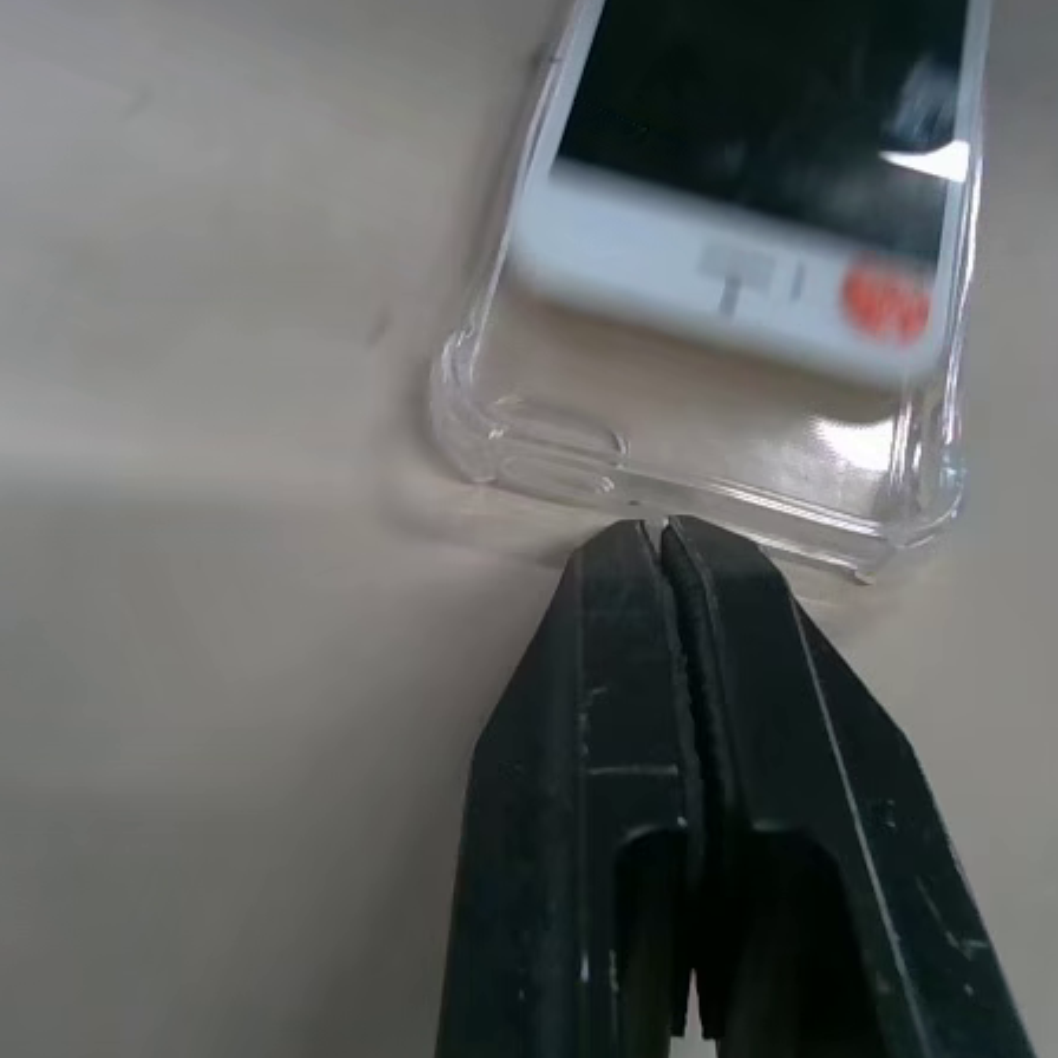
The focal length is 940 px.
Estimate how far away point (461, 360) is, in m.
0.109
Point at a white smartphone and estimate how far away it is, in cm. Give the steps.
Location: (749, 178)
Edges: (545, 115), (973, 172)
Size in the image = sqrt((973 - 545)**2 + (172 - 115)**2) = 432 px
True size ~ 5.8 cm
Distance = focal length * true size / size in the image = 940 * 5.8 / 432 = 12.6 cm
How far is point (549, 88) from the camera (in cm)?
12.2
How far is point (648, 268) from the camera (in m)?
0.112
